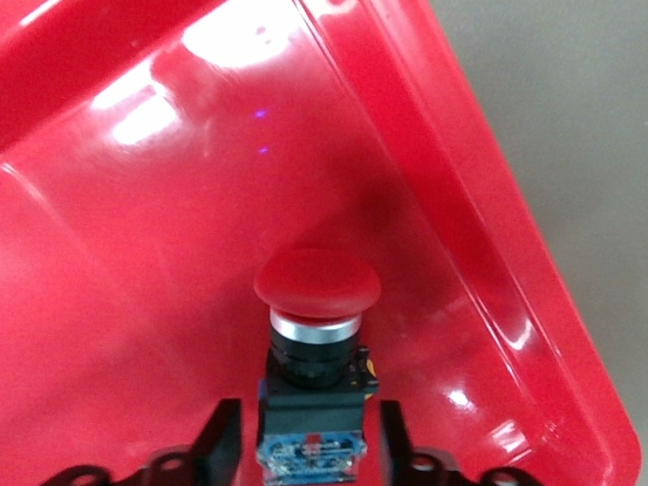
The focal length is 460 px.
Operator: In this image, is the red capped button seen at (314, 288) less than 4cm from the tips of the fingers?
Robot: nope
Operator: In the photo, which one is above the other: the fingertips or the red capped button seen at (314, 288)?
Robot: the red capped button seen at (314, 288)
